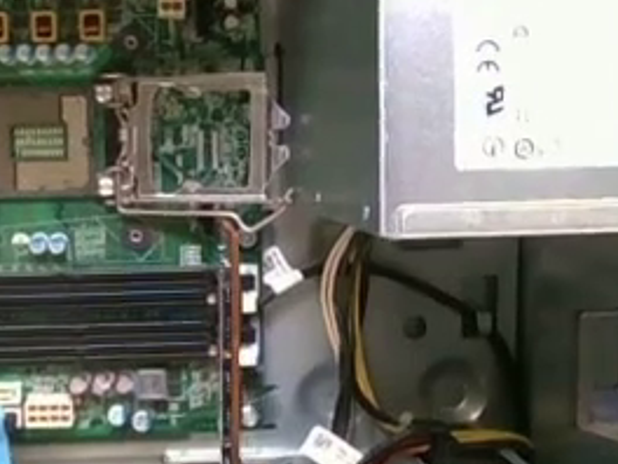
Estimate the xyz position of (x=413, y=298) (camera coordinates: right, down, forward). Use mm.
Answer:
(42, 28, 392)

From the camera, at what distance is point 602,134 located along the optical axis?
23.7cm

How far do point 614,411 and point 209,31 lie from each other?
0.200 metres

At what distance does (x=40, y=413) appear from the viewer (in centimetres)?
34.7

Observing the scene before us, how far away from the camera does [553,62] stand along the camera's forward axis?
233mm

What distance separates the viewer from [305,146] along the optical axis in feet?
1.049

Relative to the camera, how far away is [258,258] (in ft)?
1.213

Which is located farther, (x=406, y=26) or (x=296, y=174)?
(x=296, y=174)

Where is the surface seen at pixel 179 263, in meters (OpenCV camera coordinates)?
(-0.052, 0.012, 0.363)

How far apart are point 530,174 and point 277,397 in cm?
18.4

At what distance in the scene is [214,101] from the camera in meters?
0.360

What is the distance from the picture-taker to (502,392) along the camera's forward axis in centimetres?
40.1

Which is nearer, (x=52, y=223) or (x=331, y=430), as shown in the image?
(x=52, y=223)

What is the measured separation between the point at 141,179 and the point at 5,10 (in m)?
0.083

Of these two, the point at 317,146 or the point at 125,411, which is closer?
the point at 317,146

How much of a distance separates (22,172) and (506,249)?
19.9 cm

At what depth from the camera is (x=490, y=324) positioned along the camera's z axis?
1.298ft

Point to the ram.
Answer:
(230,352)
